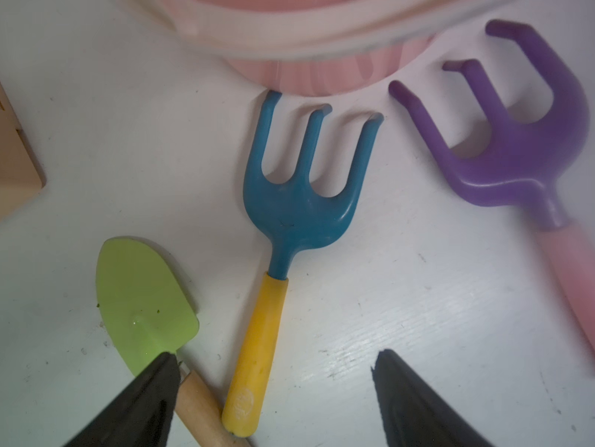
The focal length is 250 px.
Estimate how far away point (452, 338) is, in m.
0.163
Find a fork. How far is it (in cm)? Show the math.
Pixel: (302, 193)
Edges: (225, 426), (325, 104)
Size in pixels = √((325 − 225)² + (426 − 104)²) = 337 px
Actual size ≈ 20.3 cm
Depth = focal length × actual size ÷ size in pixels = 250 × 20.3 ÷ 337 = 15.1 cm
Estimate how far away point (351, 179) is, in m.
0.146
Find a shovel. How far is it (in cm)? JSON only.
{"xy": [144, 297], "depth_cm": 18.0}
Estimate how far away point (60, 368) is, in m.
0.205
